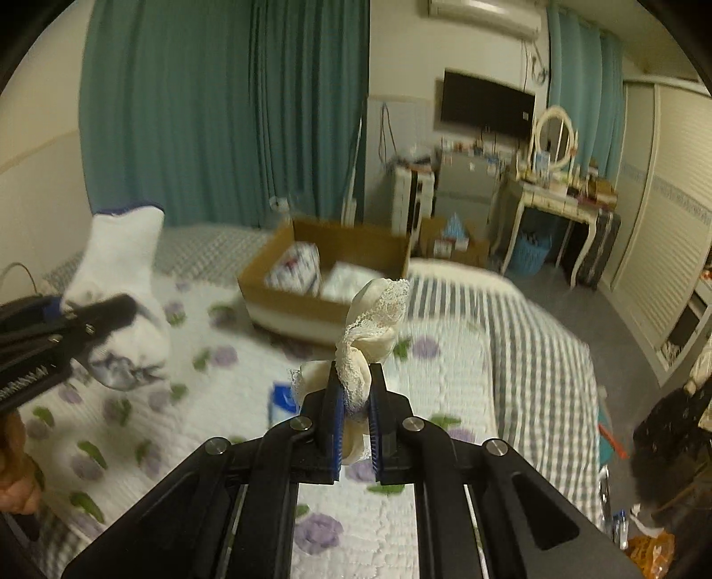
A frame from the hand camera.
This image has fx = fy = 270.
- Is the spot at (510, 372) further away from the camera than the spot at (212, 331)? (Y/N)
- N
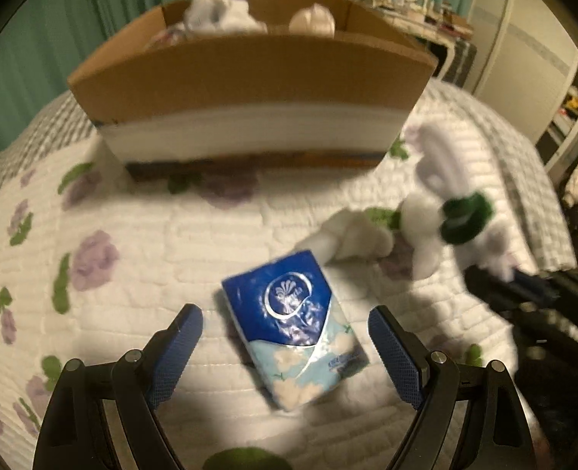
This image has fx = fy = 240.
- Is the spot at (267, 341) further away from the camera than the spot at (320, 272)? (Y/N)
- N
